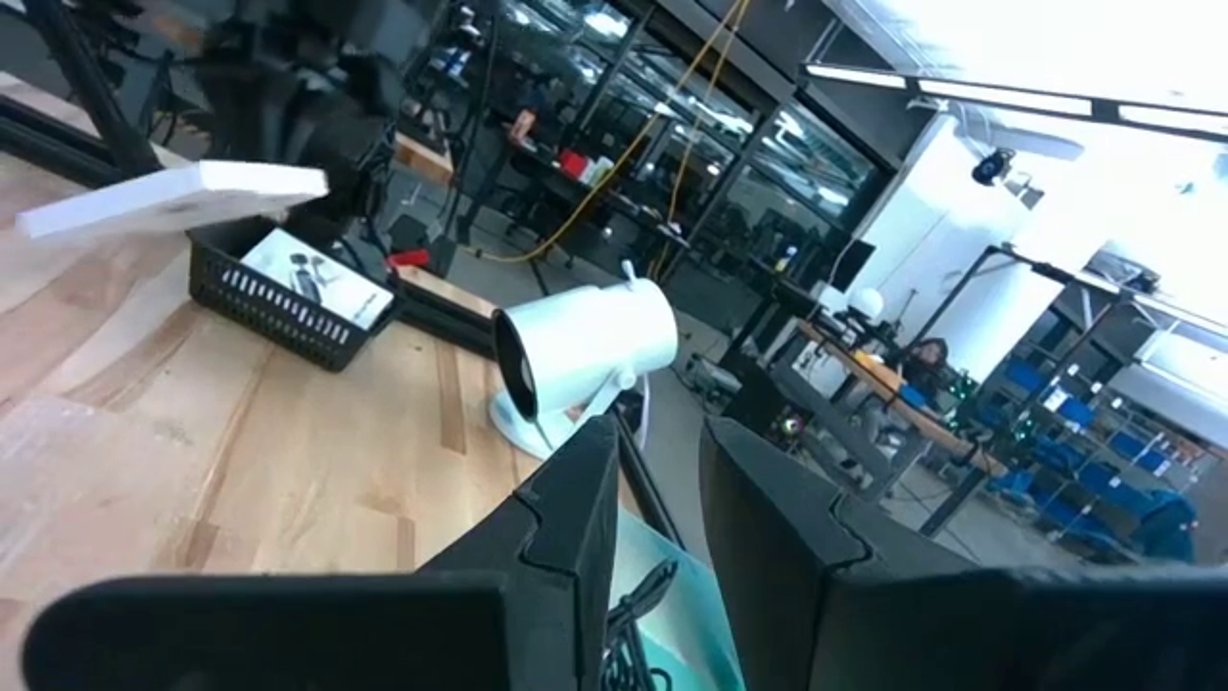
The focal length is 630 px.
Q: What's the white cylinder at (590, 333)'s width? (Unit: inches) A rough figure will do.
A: 4
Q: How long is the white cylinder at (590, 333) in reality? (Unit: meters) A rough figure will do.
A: 0.17
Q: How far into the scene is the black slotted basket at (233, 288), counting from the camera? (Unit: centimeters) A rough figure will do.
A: 47
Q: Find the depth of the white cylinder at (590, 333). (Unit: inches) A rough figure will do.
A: 22
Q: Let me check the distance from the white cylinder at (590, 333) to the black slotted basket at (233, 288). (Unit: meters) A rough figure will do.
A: 0.28
